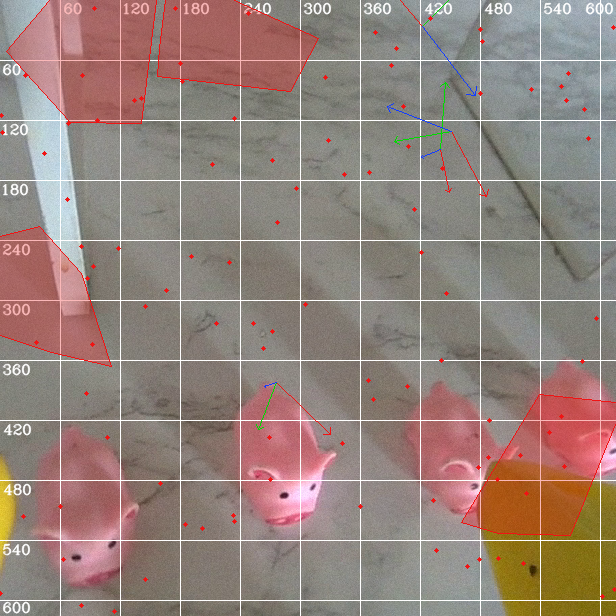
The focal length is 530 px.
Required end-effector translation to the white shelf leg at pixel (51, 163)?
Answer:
62 millimetres to the left, 35 millimetres up and 98 millimetres forward
